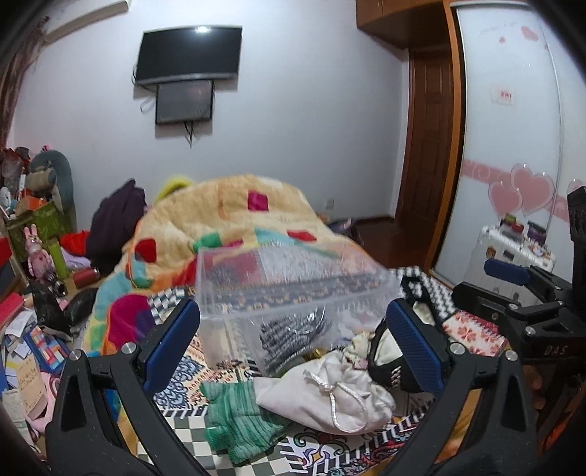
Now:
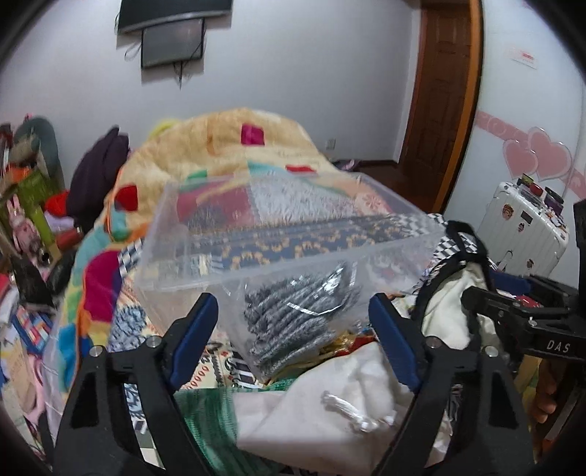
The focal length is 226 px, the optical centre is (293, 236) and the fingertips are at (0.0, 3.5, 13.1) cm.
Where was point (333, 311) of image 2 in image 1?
[312, 333]
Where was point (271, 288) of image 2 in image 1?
[277, 321]
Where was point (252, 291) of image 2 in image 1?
[266, 322]
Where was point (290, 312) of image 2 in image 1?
[288, 333]
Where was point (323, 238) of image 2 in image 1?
[314, 293]
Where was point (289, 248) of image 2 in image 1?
[289, 301]
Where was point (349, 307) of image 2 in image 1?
[324, 332]
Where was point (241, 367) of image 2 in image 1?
[255, 375]
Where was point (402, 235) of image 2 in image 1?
[377, 287]
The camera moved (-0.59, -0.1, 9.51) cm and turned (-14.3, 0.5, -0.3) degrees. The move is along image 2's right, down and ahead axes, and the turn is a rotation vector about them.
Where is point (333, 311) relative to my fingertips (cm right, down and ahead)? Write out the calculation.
Same point in image 1: (312, 333)
Lens distortion: too large to triangulate
Depth by eye ~ 11.7 cm
Right of the camera ~ 2.1 cm
Down from the camera ~ 4.1 cm
Offset = (right, down, depth) - fingertips = (2.1, 4.1, 11.7) - (0.0, 3.5, 13.1) = (2.1, 0.6, -1.4) cm
Between the fingers? maybe
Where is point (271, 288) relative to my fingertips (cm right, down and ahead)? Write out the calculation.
Same point in image 1: (277, 321)
Lens distortion: too large to triangulate
Depth by eye ~ 12.7 cm
Right of the camera = (x - centre x) * depth / focal length = (271 - 293) * 12.7 / 226 = -1.2 cm
Down from the camera = (y - centre y) * depth / focal length = (288 - 236) * 12.7 / 226 = 2.9 cm
Offset = (right, down, depth) - fingertips = (-1.2, 2.9, 12.7) - (0.0, 3.5, 13.1) = (-1.2, -0.6, -0.4) cm
Between the fingers? yes
